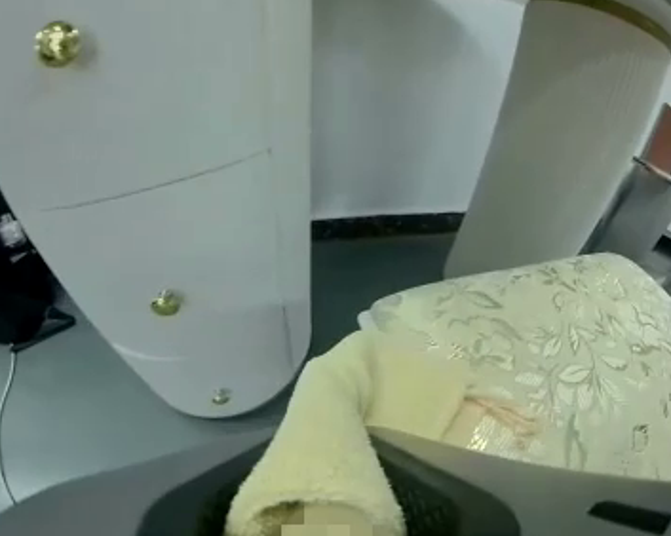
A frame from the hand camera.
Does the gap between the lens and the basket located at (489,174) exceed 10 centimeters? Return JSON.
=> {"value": null}
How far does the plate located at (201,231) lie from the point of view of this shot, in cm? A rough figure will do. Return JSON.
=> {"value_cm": null}
